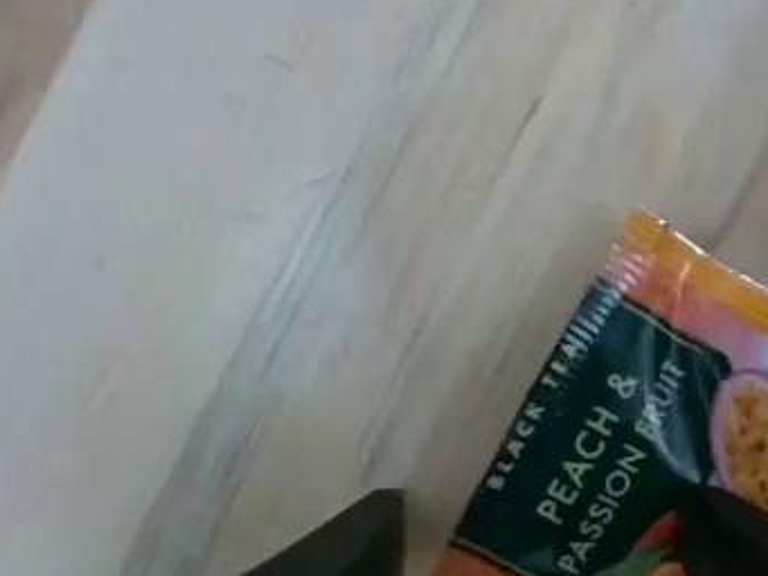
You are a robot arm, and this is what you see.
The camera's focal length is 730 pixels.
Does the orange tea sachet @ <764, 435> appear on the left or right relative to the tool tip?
That's right.

